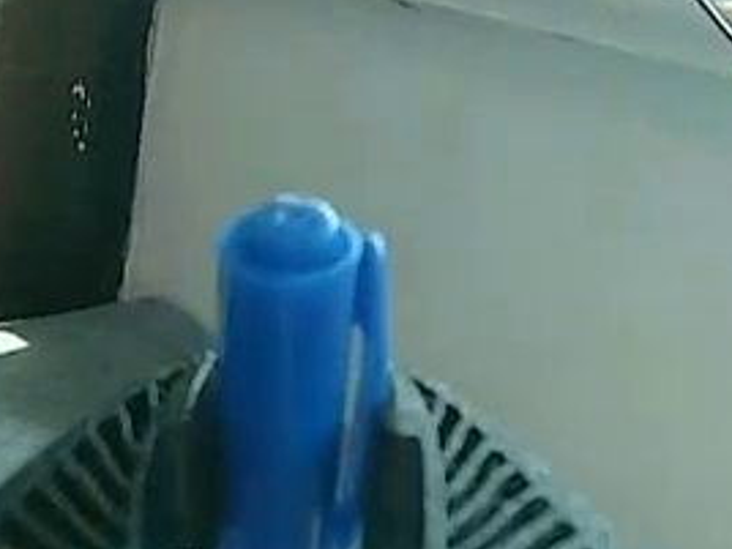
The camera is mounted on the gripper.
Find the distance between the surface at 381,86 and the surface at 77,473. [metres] roughly 0.535m
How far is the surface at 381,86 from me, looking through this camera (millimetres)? Maybe 630mm.
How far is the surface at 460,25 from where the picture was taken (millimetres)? The depth is 587mm.
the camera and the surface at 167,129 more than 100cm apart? No
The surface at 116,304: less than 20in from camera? No
